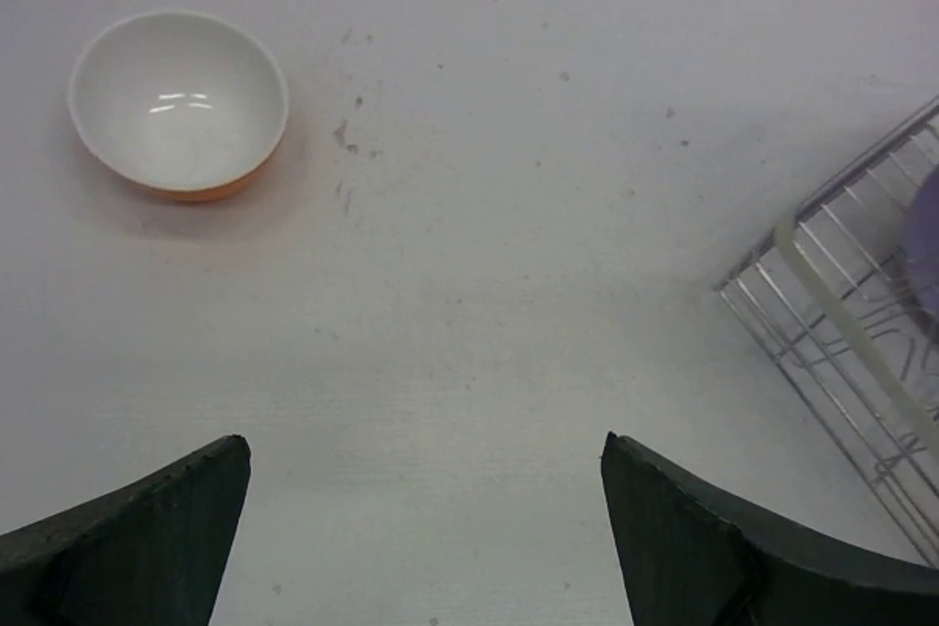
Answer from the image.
Taking the orange bowl at (178, 104) as the fixed target, in which direction, right or left, must the rack at (856, 333) travel within the frame?
Answer: left
fingertips past the orange bowl at (178, 104) after moving the gripper 0.5 metres forward?
Answer: yes
In the image, does the rack at (856, 333) appear up or down from the orange bowl at (178, 104)?
Answer: down
